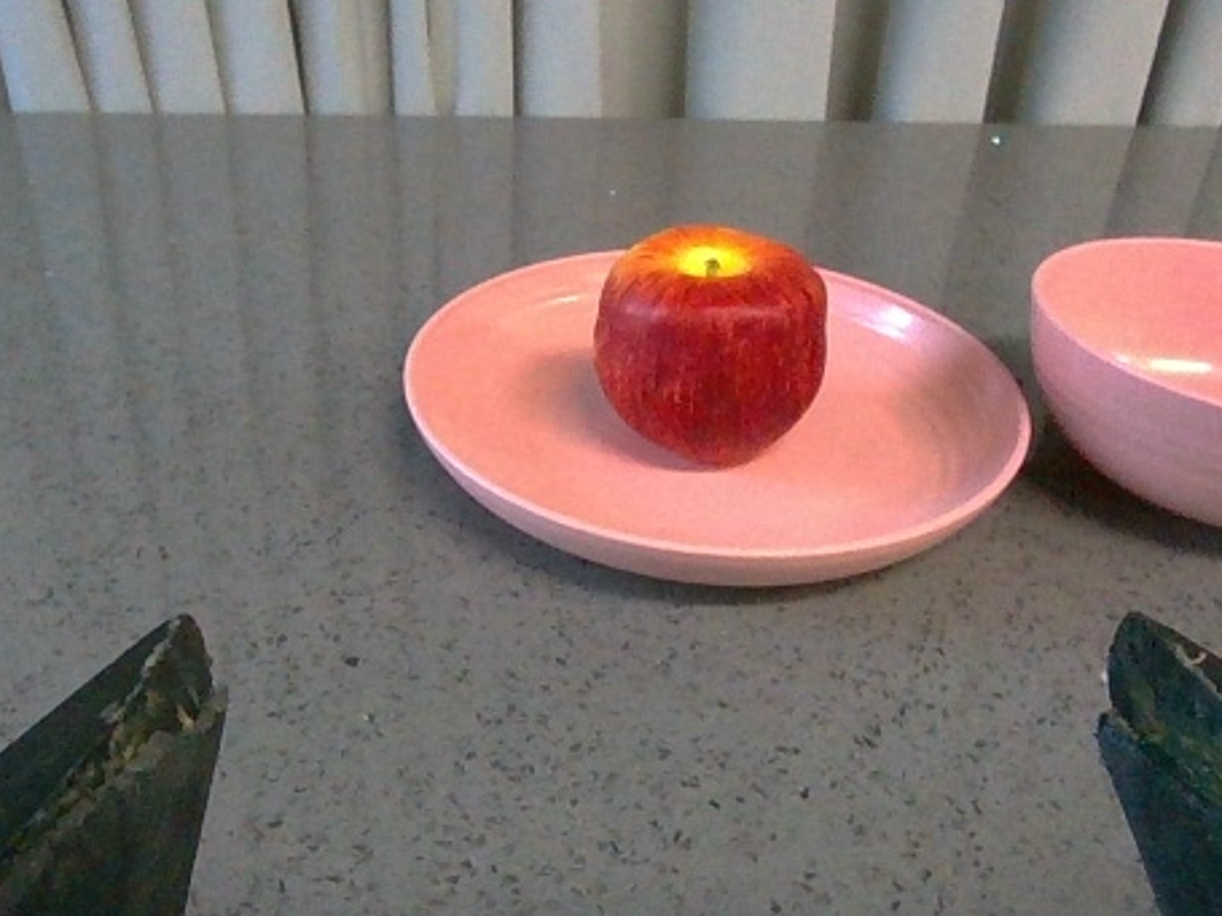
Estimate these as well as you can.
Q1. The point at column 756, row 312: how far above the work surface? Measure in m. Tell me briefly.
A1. It's 0.059 meters up.

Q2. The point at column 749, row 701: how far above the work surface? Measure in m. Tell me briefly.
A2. It's 0.000 meters up.

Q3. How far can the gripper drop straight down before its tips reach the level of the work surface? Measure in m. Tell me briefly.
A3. The tips are 0.116 meters up.

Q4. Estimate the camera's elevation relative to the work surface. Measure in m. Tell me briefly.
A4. It's 0.185 meters up.

